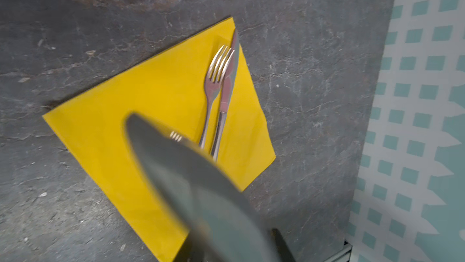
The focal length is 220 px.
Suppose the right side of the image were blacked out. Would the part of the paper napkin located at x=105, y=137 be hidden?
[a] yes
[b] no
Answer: [b]
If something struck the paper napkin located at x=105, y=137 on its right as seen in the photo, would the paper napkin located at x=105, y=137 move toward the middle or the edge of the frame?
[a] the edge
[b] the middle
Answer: [a]
